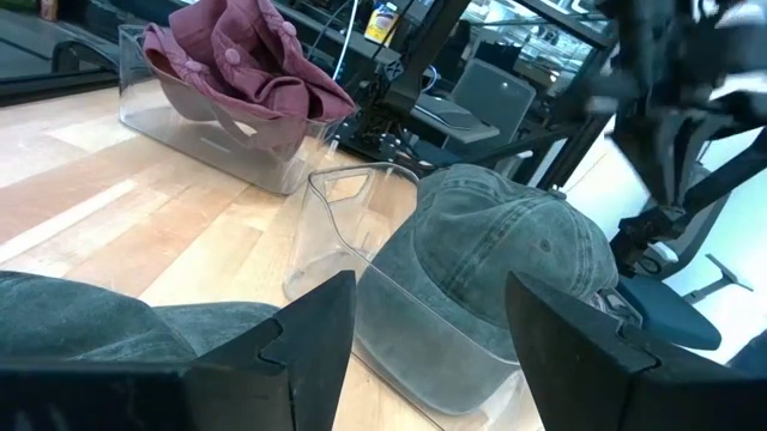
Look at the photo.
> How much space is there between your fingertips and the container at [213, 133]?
Right now, the container at [213, 133] is 441 mm from the gripper tips.
